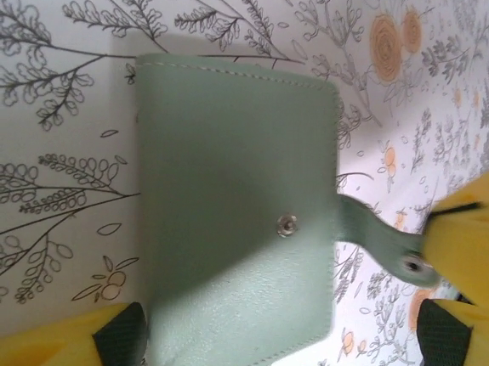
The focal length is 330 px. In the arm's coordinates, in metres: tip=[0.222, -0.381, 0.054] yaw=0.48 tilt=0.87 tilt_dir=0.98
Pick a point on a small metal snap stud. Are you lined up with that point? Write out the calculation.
Small metal snap stud: at (286, 224)
Where the gripper would land if lowered straight down: (232, 296)
Offset right in the image: about 0.021 m
Offset up in the image: about 0.022 m
Image right, in the arm's axes = (cos(yaw), sin(yaw)) = (cos(0.48), sin(0.48)) = (0.887, 0.462)
Image up, in the arm's axes = (-sin(yaw), cos(yaw)) = (-0.462, 0.887)
Move = offset right * image right + offset up * image up = 0.021 * (0.887, 0.462) + 0.022 * (-0.462, 0.887) = (0.008, 0.029) m
Target = tip + move = (0.222, -0.381) + (0.008, 0.029) = (0.230, -0.352) m
Distance to move = sqrt(0.008^2 + 0.029^2) = 0.030 m
Lined up (within 0.02 m)? 0.030 >= 0.02, so no
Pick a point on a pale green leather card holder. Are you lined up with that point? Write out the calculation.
Pale green leather card holder: at (242, 207)
Where the gripper would land if lowered straight down: (232, 296)
Offset right in the image: about 0.004 m
Offset up in the image: about 0.029 m
Image right, in the arm's axes = (cos(yaw), sin(yaw)) = (cos(0.48), sin(0.48)) = (0.887, 0.462)
Image up, in the arm's axes = (-sin(yaw), cos(yaw)) = (-0.462, 0.887)
Move = offset right * image right + offset up * image up = 0.004 * (0.887, 0.462) + 0.029 * (-0.462, 0.887) = (-0.010, 0.028) m
Target = tip + move = (0.222, -0.381) + (-0.010, 0.028) = (0.212, -0.353) m
Distance to move = sqrt((-0.010)^2 + 0.028^2) = 0.030 m
Lined up (within 0.02 m)? 0.030 >= 0.02, so no
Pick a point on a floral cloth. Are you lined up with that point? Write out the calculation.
Floral cloth: at (418, 60)
Where the gripper would land if lowered straight down: (232, 296)
Offset right in the image: about 0.179 m
Offset up in the image: about 0.116 m
Image right, in the arm's axes = (cos(yaw), sin(yaw)) = (cos(0.48), sin(0.48)) = (0.887, 0.462)
Image up, in the arm's axes = (-sin(yaw), cos(yaw)) = (-0.462, 0.887)
Move = offset right * image right + offset up * image up = 0.179 * (0.887, 0.462) + 0.116 * (-0.462, 0.887) = (0.105, 0.186) m
Target = tip + move = (0.222, -0.381) + (0.105, 0.186) = (0.327, -0.195) m
Distance to move = sqrt(0.105^2 + 0.186^2) = 0.214 m
Lined up (within 0.02 m)? 0.214 >= 0.02, so no
